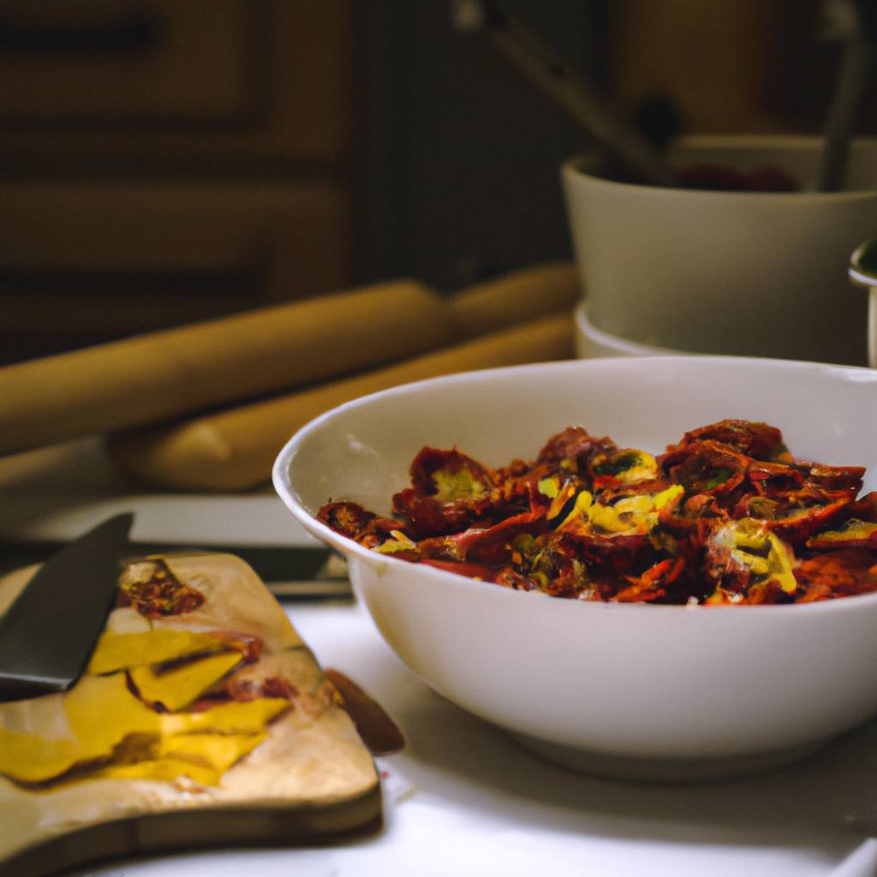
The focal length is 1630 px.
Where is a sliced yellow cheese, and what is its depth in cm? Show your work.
Position in the image: (187, 758)
Edges: (100, 773), (263, 738)
Size in the image = √((263 − 100)² + (773 − 738)²) = 167 px
Actual size ≈ 6.0 cm
Distance from the camera = focal length × actual size / size in the image = 1630 × 6.0 / 167 = 58.6 cm
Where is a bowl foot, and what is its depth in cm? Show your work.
Position in the image: (662, 766)
Edges: (512, 734), (820, 747)
Size in the image = √((820 − 512)² + (747 − 734)²) = 308 px
Actual size ≈ 11.1 cm
Distance from the camera = focal length × actual size / size in the image = 1630 × 11.1 / 308 = 58.7 cm
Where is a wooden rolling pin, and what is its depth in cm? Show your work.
Position in the image: (277, 419)
Edges: (129, 472), (571, 325)
Size in the image = √((571 − 129)² + (472 − 325)²) = 466 px
Actual size ≈ 25.2 cm
Distance from the camera = focal length × actual size / size in the image = 1630 × 25.2 / 466 = 88.1 cm
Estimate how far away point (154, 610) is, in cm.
66.3
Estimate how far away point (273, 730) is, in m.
0.596
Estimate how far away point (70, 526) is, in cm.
83.2
